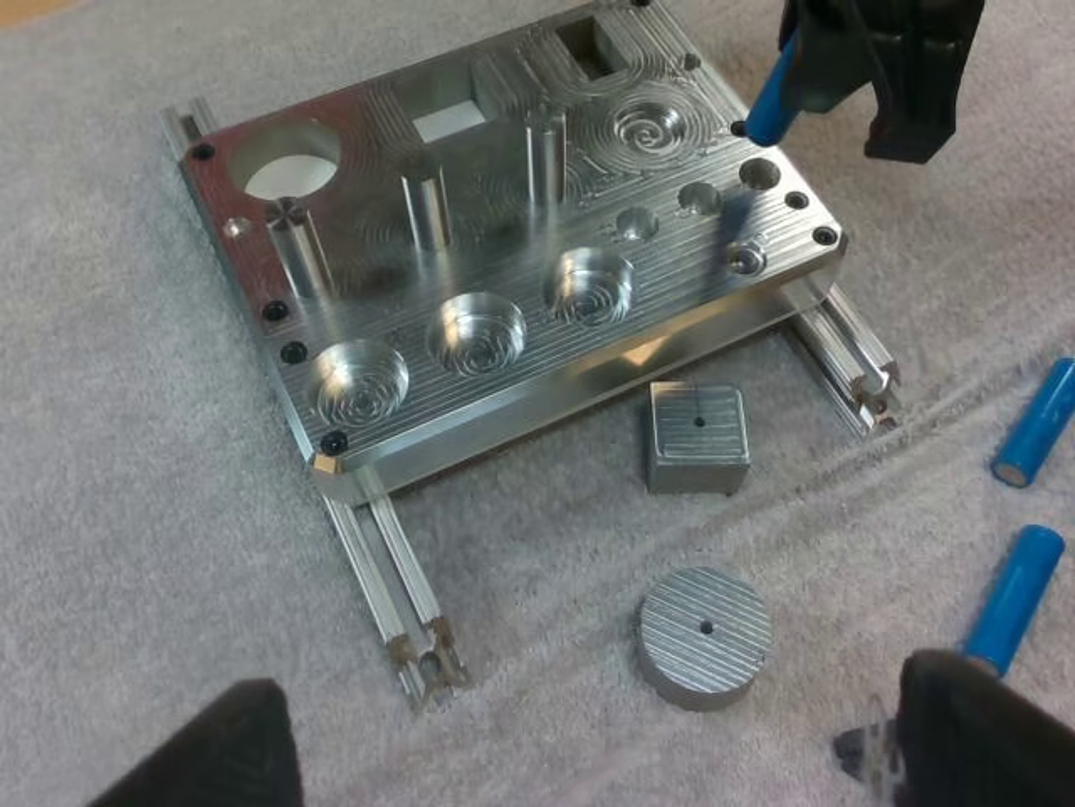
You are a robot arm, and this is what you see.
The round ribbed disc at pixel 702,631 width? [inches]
1.9 inches
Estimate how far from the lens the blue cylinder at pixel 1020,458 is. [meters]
0.434 meters
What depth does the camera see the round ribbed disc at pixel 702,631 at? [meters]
0.385 meters
